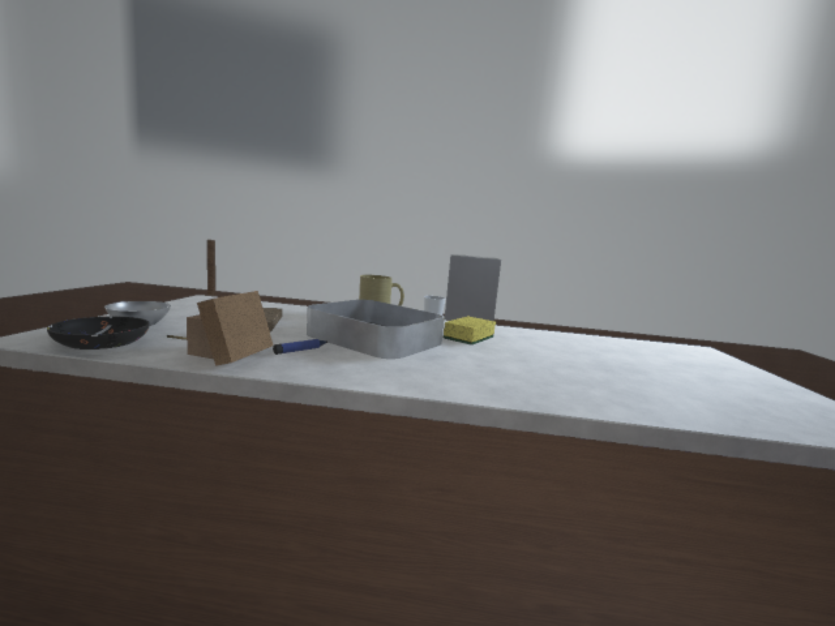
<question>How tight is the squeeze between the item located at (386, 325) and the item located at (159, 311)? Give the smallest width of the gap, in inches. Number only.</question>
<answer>10.7</answer>
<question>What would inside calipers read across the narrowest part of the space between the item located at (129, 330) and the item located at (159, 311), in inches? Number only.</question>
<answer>0.5</answer>
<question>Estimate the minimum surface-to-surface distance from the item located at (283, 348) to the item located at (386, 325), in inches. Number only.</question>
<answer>0.7</answer>
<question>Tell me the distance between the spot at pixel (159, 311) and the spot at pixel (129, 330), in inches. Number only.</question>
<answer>5.5</answer>
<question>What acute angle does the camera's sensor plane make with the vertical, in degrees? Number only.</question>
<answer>11</answer>
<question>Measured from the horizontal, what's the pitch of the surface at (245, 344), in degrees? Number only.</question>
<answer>71</answer>
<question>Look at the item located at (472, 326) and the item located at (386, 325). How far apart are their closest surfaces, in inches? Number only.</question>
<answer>0.9</answer>
